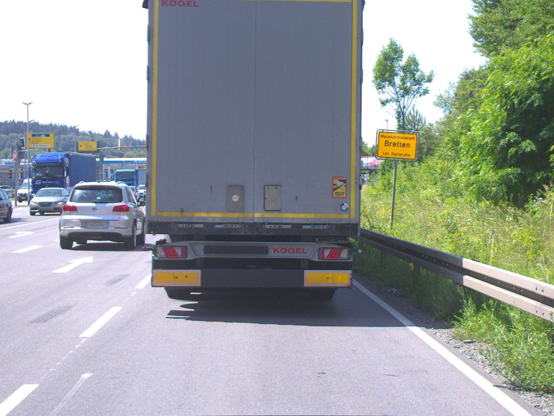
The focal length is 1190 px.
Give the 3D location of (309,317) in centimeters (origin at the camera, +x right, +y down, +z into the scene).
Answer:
(39, 131, 1438)

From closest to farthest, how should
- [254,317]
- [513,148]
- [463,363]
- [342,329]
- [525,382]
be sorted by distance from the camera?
1. [525,382]
2. [463,363]
3. [342,329]
4. [254,317]
5. [513,148]

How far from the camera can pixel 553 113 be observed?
93.1 feet

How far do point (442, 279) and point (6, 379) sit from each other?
6.94 metres

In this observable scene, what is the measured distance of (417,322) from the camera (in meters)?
14.1

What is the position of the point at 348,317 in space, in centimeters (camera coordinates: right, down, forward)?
(86, 131, 1432)

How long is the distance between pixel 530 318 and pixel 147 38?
5390 mm

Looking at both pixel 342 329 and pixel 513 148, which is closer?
pixel 342 329

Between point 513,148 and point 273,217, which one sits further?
point 513,148

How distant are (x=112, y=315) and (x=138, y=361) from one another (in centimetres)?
371

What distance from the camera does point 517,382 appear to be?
9.31 m

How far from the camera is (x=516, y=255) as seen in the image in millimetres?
23005

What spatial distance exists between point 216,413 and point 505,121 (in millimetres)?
21383

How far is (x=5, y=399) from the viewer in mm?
8621

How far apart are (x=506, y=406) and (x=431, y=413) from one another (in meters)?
0.61

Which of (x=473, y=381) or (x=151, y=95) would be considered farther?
(x=151, y=95)

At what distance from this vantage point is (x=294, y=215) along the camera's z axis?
1379cm

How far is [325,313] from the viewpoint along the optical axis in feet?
46.8

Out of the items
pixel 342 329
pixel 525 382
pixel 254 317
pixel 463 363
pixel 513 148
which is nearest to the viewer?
pixel 525 382

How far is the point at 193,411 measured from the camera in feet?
27.3

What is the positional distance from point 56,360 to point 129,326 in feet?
9.36

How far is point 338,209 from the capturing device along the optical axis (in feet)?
45.4

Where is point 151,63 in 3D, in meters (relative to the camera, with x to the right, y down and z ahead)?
(-1.46, -1.66, 13.72)
